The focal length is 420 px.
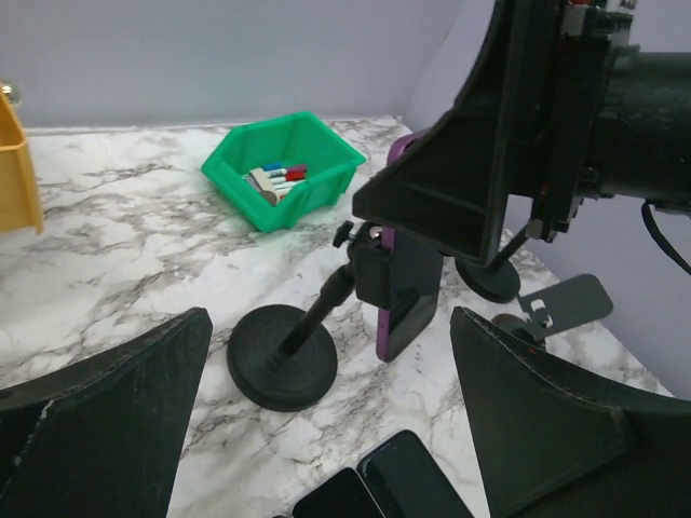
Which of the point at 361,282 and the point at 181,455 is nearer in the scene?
the point at 361,282

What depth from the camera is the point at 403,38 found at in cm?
75.5

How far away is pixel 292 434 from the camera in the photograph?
15.11 inches

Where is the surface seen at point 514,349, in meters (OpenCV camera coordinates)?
(0.040, 0.021, 0.102)

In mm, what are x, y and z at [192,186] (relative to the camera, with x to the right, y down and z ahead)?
(-199, -99, 536)

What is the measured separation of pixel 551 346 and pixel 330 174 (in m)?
0.404

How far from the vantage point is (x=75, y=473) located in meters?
0.075

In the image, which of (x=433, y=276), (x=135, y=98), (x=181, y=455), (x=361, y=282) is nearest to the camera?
(x=361, y=282)

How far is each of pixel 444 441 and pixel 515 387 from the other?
0.390 meters

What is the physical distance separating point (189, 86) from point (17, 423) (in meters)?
0.608

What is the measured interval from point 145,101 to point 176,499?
18.98 inches

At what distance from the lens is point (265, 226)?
496 mm

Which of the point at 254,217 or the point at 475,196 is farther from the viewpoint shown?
the point at 254,217

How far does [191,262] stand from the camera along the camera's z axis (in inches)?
18.11

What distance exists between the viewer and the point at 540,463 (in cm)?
8.0

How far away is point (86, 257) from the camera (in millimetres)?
415

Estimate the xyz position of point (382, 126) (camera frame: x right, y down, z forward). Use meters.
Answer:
(0.068, -0.278, 0.855)

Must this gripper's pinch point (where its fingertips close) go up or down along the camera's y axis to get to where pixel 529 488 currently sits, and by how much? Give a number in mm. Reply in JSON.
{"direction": "down", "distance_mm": 27}

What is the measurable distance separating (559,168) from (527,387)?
4.37 inches

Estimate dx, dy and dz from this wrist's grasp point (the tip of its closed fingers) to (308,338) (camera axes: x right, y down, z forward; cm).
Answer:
(-3.2, 5.1, 25.1)

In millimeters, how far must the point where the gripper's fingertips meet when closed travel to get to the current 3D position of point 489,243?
72

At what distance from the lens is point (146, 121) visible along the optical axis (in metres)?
0.579

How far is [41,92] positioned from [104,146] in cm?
8.0

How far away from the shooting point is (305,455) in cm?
37.6

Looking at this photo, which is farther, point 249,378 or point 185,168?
point 185,168

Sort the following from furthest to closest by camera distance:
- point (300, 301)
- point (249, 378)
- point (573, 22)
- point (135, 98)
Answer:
point (135, 98)
point (300, 301)
point (249, 378)
point (573, 22)

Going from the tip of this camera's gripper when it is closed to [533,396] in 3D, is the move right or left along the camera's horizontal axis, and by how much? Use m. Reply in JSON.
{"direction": "right", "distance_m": 0.043}
